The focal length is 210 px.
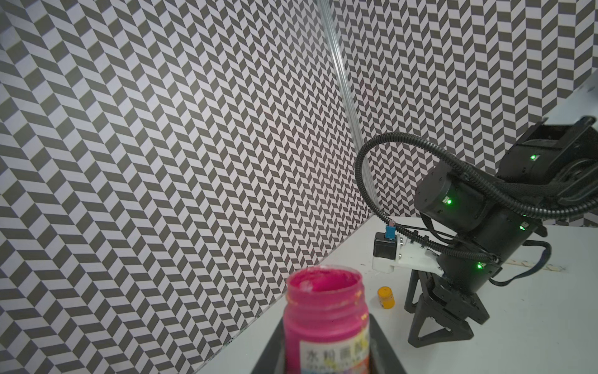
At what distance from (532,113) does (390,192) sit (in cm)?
45.8

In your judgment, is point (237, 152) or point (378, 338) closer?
point (378, 338)

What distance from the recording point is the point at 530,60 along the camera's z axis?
1.567 ft

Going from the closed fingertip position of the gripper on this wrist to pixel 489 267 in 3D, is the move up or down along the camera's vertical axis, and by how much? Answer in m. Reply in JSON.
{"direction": "down", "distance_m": 0.021}

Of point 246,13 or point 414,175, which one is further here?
point 414,175

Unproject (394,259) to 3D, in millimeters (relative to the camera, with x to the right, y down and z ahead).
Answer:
(104, 74, 282)

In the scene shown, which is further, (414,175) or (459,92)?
(414,175)

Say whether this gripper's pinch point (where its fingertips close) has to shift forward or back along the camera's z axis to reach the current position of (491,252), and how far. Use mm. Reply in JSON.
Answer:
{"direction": "forward", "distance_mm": 142}

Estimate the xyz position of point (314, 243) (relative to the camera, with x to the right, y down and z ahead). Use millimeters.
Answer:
(-6, 144, 752)

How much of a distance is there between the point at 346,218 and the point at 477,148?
0.474 metres

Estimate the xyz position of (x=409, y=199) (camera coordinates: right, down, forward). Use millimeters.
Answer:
(366, -6, 826)

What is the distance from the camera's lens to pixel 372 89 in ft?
2.490

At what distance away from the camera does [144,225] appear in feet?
1.505

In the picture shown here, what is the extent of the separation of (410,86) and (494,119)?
24.7 cm

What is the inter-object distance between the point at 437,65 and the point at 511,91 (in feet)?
0.634

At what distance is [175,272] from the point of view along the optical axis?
0.495m

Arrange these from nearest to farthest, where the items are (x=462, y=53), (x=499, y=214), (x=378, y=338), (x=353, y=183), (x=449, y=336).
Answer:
(x=378, y=338), (x=499, y=214), (x=449, y=336), (x=462, y=53), (x=353, y=183)

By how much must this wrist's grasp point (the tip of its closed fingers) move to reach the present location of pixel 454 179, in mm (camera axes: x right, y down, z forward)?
(150, -73, 132)

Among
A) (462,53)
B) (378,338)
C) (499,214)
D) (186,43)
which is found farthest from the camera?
(462,53)

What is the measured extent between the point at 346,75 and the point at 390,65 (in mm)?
176

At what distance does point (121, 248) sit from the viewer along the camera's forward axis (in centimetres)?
43.6

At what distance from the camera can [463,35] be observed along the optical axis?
537 millimetres

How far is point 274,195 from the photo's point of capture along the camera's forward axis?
0.649m

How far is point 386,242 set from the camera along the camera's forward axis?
0.285 metres

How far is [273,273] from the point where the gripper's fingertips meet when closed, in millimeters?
596

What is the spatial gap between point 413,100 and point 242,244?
2.233 ft

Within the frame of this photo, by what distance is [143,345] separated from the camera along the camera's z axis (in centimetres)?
46.0
